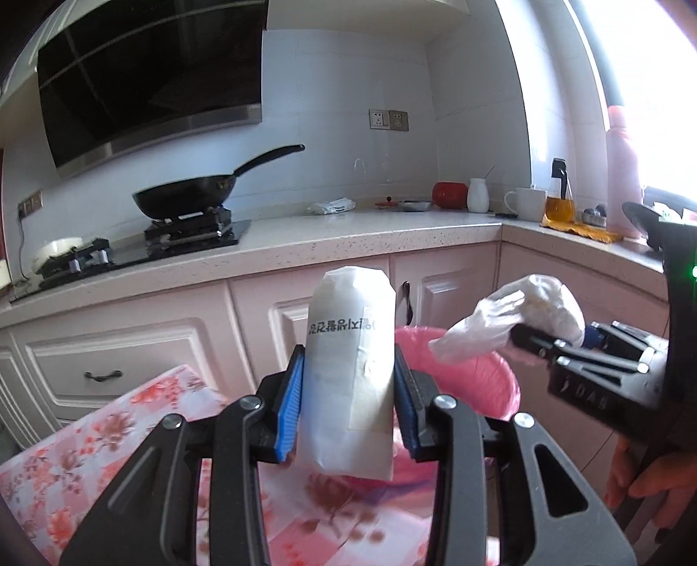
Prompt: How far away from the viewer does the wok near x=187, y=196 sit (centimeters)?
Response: The wok near x=187, y=196 is at a depth of 52.8 centimeters.

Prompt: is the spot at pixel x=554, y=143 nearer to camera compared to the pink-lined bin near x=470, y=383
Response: No

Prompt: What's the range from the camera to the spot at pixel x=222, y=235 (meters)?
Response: The camera is separated from the spot at pixel x=222, y=235 by 0.558 meters.

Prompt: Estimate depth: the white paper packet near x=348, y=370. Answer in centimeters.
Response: From the viewpoint of this photo, the white paper packet near x=348, y=370 is 10.1 centimeters away.

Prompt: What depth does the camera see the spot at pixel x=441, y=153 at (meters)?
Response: From the viewpoint of this photo, the spot at pixel x=441, y=153 is 1.031 meters away.

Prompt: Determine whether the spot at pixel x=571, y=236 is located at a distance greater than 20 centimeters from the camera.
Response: Yes

